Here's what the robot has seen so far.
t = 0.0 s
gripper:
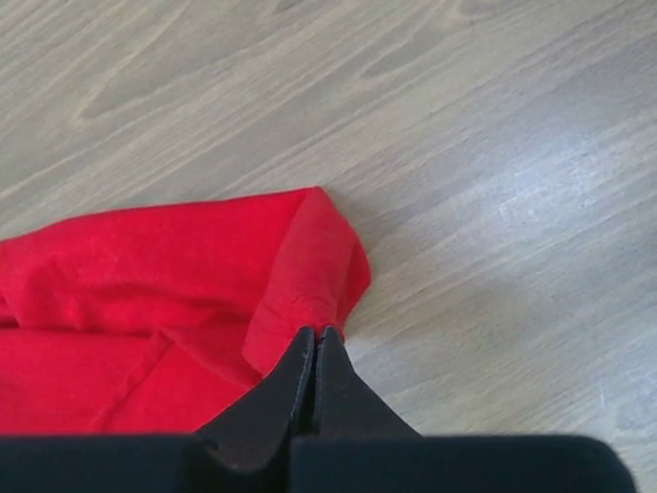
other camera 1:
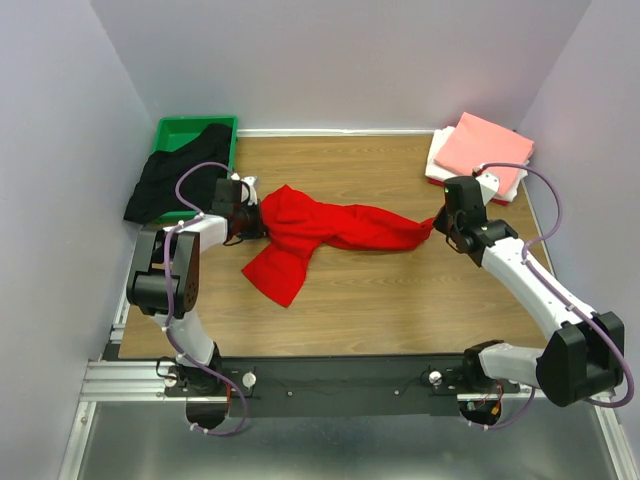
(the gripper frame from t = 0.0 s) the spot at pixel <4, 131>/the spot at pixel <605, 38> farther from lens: The spot at pixel <4, 131>
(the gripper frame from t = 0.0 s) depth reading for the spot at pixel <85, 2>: 341 millimetres
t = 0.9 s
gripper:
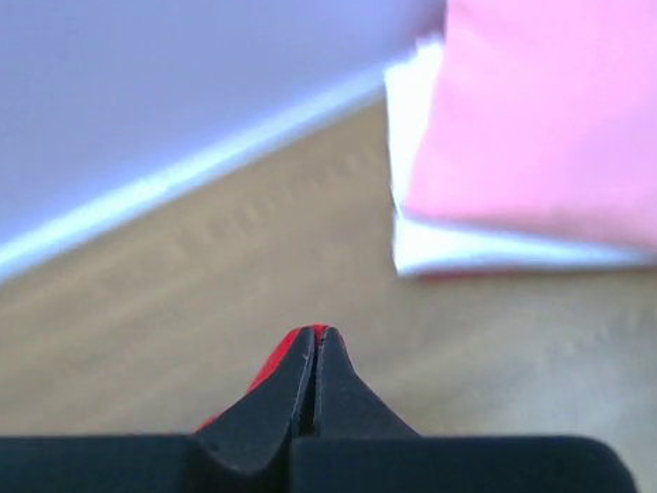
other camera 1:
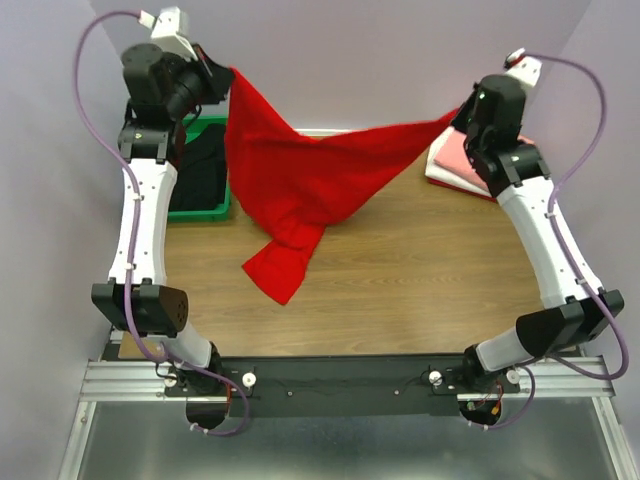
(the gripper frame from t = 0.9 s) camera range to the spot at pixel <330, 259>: 507 millimetres
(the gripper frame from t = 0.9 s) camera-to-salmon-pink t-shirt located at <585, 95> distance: 406 millimetres
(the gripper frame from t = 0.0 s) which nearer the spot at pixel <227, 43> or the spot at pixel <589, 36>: The spot at pixel <589, 36>
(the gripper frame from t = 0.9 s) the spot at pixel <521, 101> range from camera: 422 millimetres
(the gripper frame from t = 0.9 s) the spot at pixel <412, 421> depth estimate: 436 millimetres
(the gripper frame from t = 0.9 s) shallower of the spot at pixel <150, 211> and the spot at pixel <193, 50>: The spot at pixel <193, 50>
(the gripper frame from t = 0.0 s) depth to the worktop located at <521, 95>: 272 millimetres
